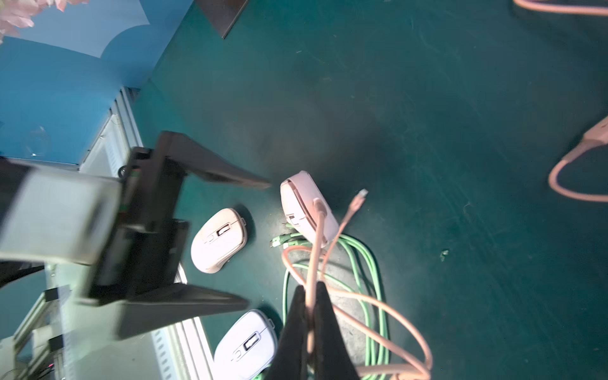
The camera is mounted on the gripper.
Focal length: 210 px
The extra depth of the counter located at (427, 132) over the pink mouse located at (295, 203) is 0.05 m.
The actual distance between pixel (461, 337) and pixel (108, 151) is close to 0.75 m.
Of pixel (371, 341) and pixel (108, 151), the more remote from the camera is pixel (108, 151).
Judging by eye, pixel (320, 269) is 0.25 m from the camera.
The segment joining the pink mouse located at (295, 203) and pixel (191, 34) has a length of 0.45 m.
Looking at pixel (461, 337) and pixel (191, 34), what sits nearer the lens is pixel (461, 337).
Pixel (287, 36) appears at a camera distance of 0.31 m.
